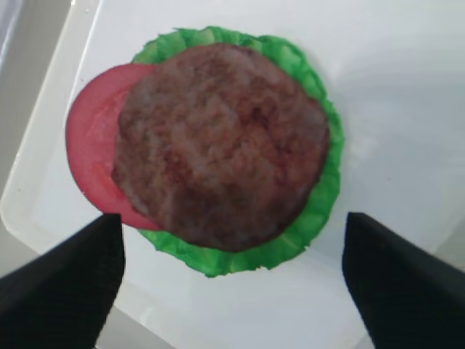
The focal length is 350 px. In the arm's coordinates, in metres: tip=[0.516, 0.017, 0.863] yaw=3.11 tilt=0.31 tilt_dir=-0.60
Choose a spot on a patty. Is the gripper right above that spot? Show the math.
Patty: pixel (221, 141)
Where the gripper would land: (246, 215)
Offset right in the image: about -0.011 m
Offset up in the image: about 0.030 m
Image right, in the arm's axes = (cos(yaw), sin(yaw)) = (cos(3.11), sin(3.11)) = (-1.000, 0.032)
Image up, in the arm's axes = (-sin(yaw), cos(yaw)) = (-0.032, -1.000)
Move = offset right * image right + offset up * image up = -0.011 * (-1.000, 0.032) + 0.030 * (-0.032, -1.000) = (0.010, -0.030) m
Target = tip + move = (0.516, 0.017) + (0.010, -0.030) = (0.526, -0.013) m
Length of the move = sqrt(0.010^2 + (-0.030)^2) = 0.032 m
Lined up (within 0.02 m)? 0.032 >= 0.02, so no
